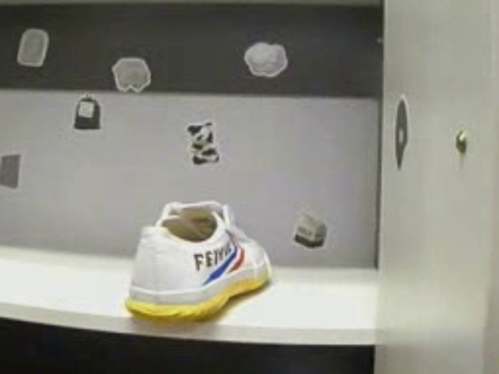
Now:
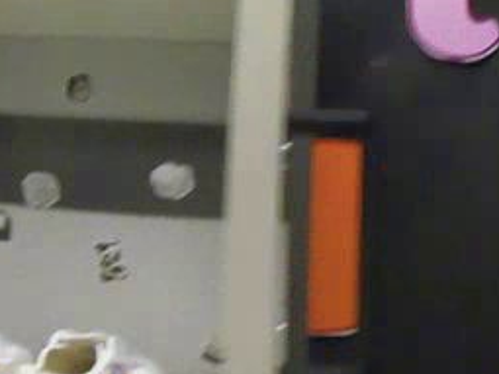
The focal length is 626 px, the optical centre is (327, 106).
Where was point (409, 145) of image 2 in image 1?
hidden
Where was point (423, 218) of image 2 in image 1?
out of view
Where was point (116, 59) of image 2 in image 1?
out of view
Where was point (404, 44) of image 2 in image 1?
out of view
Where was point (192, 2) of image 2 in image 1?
out of view
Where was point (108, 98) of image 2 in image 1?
out of view
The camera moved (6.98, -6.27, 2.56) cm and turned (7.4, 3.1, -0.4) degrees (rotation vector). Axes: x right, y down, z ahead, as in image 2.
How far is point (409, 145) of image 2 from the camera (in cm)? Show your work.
In image 1: hidden, so can't triangulate
Depth by eye ~ 94.5 cm
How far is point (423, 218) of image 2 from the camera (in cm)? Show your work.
In image 1: out of view, so can't triangulate
Depth by eye ~ 91.6 cm
